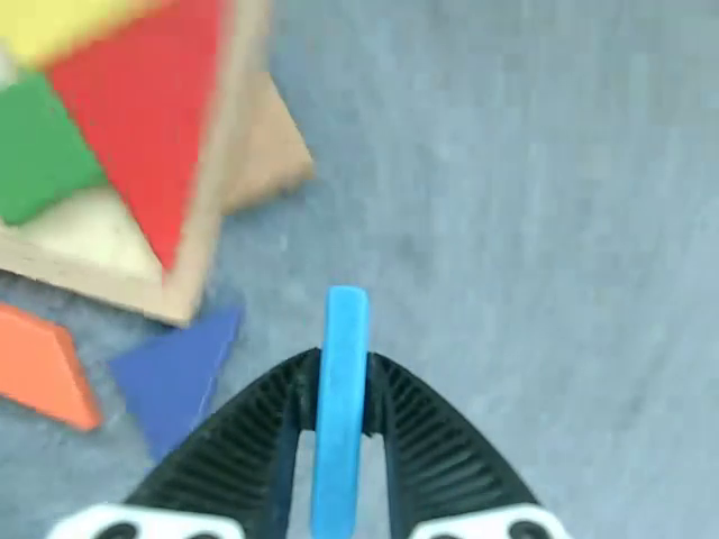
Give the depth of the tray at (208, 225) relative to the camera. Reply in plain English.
It's 159 mm away.

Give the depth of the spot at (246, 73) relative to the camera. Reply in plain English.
It's 151 mm away.

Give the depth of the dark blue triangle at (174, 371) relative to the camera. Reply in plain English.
It's 163 mm away.

